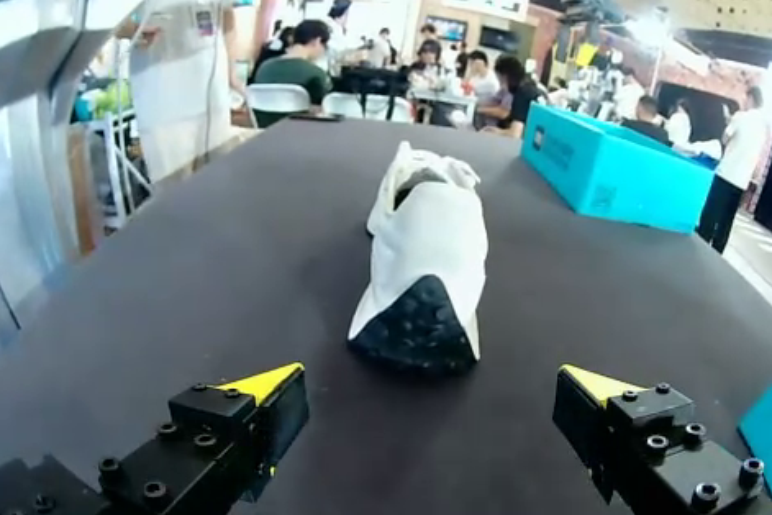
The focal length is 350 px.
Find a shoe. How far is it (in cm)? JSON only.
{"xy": [418, 255], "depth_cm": 19.6}
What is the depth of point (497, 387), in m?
0.219
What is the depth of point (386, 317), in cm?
20.7
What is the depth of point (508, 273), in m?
0.350
